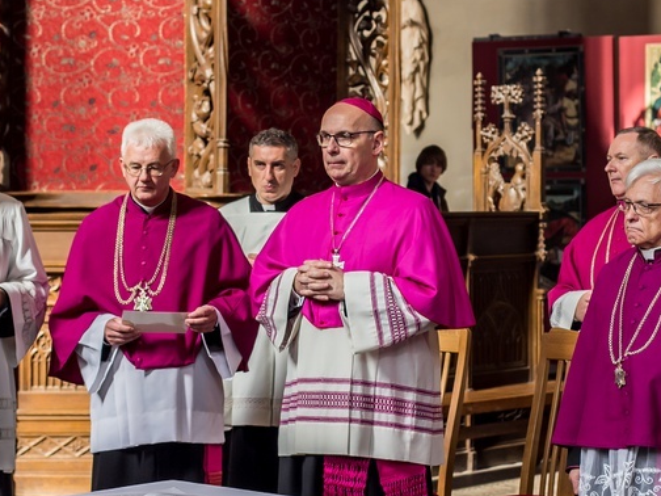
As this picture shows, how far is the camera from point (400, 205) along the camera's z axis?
14.7 ft

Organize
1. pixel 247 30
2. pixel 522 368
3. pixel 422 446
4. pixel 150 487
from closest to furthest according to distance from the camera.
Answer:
pixel 150 487, pixel 422 446, pixel 247 30, pixel 522 368

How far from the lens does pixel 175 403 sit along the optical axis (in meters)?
4.51

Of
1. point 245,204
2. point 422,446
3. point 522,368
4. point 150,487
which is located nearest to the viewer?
point 150,487

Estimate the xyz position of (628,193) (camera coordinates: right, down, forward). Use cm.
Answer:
(84, -15, 401)

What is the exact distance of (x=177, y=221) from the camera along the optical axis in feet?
15.6

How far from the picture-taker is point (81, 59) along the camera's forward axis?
6935 mm

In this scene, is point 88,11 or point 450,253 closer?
point 450,253

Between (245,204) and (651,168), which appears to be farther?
(245,204)

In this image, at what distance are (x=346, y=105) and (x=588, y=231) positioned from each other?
121 centimetres

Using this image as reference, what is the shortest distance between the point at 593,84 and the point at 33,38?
6852 millimetres

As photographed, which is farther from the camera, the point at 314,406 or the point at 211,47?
the point at 211,47

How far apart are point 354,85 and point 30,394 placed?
222cm

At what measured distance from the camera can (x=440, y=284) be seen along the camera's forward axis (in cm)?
431

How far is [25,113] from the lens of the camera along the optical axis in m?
6.93

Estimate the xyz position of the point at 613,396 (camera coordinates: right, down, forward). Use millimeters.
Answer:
(797, 420, 4023)

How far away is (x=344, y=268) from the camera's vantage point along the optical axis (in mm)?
4473

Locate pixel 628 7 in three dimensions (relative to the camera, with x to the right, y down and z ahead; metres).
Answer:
(2.78, -2.24, 13.26)

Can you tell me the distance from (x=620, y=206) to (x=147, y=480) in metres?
1.84

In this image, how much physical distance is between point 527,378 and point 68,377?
513 centimetres

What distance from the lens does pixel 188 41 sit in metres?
6.85

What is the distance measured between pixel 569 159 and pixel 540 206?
3.27 metres

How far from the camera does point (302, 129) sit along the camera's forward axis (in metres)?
7.11
